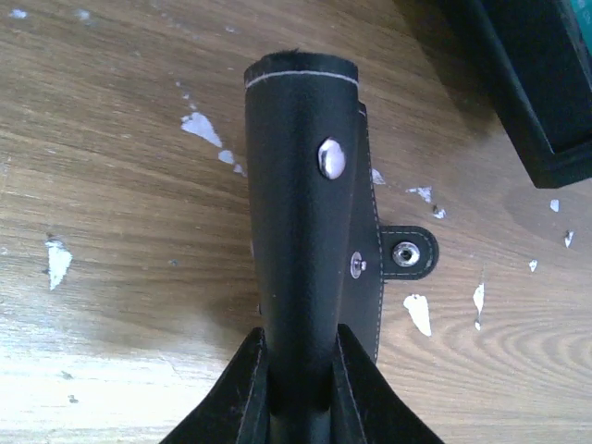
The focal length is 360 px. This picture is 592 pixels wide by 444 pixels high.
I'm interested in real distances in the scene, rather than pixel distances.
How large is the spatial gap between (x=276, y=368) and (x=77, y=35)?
0.104 metres

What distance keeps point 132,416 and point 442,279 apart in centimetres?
13.1

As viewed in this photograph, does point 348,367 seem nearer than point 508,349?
Yes

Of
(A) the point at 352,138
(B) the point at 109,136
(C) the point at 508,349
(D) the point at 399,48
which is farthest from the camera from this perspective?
(C) the point at 508,349

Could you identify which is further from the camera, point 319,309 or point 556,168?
point 556,168

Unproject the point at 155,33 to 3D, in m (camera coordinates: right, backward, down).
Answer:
(-0.042, -0.107, -0.057)

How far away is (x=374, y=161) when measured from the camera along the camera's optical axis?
139 millimetres

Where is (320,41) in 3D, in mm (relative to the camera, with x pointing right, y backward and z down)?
(8, -125, -64)

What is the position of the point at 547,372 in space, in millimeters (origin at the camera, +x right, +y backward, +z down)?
(134, -192, 80)

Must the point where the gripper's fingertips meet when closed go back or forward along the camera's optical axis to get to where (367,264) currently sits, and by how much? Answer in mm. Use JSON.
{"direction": "forward", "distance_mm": 25}

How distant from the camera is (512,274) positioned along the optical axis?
0.568 ft

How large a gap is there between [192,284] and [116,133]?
5.3cm

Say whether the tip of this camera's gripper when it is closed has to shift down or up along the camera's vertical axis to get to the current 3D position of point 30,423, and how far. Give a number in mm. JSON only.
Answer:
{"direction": "down", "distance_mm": 28}

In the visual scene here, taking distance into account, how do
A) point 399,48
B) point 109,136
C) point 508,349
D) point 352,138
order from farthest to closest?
point 508,349 > point 399,48 > point 109,136 > point 352,138

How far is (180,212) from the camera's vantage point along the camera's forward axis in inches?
4.59

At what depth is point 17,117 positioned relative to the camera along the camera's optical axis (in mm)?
98

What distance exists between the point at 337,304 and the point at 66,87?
9.6 centimetres

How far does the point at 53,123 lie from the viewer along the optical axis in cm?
10.1

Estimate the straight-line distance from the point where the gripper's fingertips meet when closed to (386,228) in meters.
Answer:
0.053

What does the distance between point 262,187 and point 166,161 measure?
62 millimetres

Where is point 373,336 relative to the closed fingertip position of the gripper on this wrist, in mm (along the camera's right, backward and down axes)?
(26, -32, 7)

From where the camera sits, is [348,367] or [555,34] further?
[555,34]

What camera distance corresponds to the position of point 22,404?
108mm

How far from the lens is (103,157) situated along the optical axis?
10.7 cm

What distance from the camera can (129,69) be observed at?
10.6cm

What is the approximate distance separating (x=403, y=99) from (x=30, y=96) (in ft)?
0.403

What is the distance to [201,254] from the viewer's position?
0.121 meters
